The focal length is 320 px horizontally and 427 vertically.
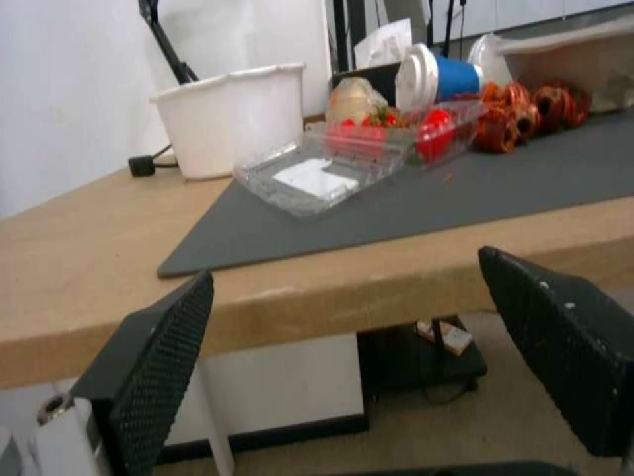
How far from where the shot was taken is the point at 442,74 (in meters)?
0.46

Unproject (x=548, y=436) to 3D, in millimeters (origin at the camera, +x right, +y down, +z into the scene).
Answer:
(669, 414, 937)

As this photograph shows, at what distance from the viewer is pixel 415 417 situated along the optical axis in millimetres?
1059

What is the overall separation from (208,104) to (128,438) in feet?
1.22

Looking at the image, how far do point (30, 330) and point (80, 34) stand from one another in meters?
0.76

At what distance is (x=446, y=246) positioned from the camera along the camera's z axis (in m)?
0.17

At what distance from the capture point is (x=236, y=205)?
0.30 meters

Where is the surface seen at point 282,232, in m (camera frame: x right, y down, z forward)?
(-0.026, -0.007, 0.228)

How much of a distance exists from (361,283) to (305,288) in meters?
0.03

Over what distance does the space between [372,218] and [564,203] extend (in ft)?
0.37

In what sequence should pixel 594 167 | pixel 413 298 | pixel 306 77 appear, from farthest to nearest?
1. pixel 306 77
2. pixel 594 167
3. pixel 413 298

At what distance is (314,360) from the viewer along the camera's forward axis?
3.212 ft

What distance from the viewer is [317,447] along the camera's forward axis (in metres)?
1.03

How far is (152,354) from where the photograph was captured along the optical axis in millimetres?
81

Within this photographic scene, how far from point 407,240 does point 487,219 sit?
0.05 metres

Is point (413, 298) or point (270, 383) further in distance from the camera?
point (270, 383)

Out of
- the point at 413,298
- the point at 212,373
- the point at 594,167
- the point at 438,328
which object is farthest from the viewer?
the point at 438,328

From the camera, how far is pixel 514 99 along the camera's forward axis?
350 millimetres

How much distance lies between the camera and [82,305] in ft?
0.62

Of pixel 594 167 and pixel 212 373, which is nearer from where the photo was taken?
pixel 594 167

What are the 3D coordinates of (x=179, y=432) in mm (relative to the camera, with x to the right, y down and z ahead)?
(-450, 450, 1033)

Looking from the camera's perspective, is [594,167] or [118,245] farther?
[118,245]

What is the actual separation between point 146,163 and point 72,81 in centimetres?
38.2
